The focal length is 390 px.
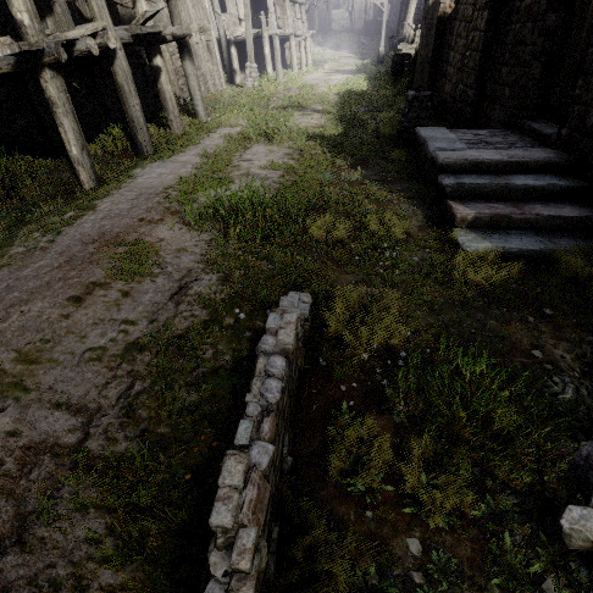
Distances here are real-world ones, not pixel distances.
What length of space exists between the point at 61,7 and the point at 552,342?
10470mm

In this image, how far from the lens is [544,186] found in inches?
265

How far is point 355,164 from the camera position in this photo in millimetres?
9758

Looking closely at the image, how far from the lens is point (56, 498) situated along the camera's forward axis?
287 centimetres

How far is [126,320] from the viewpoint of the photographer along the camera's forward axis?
462 centimetres

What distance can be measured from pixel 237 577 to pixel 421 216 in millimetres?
6509

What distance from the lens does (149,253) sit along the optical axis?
597cm

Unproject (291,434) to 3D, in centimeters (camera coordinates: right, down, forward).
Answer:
(-5, 126, 342)

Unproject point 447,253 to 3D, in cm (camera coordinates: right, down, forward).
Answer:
(232, -64, 605)

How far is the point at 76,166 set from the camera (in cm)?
862

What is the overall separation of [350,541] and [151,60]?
1310 centimetres

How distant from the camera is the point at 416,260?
589 centimetres

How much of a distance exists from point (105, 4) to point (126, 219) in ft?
19.1

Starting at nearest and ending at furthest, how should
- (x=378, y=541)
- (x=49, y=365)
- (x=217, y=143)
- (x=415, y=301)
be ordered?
(x=378, y=541)
(x=49, y=365)
(x=415, y=301)
(x=217, y=143)

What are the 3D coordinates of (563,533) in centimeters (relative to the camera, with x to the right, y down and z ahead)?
(186, 166, 255)

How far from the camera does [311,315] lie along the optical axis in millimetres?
4870

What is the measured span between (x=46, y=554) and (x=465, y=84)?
1433cm

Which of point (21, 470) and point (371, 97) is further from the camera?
point (371, 97)

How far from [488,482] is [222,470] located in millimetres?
2172

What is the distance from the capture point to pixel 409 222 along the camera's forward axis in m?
6.98

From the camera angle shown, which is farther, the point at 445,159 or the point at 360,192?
the point at 360,192

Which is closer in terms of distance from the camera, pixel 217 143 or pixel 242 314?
pixel 242 314

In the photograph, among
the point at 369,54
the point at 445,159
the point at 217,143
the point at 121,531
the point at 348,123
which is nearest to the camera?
the point at 121,531
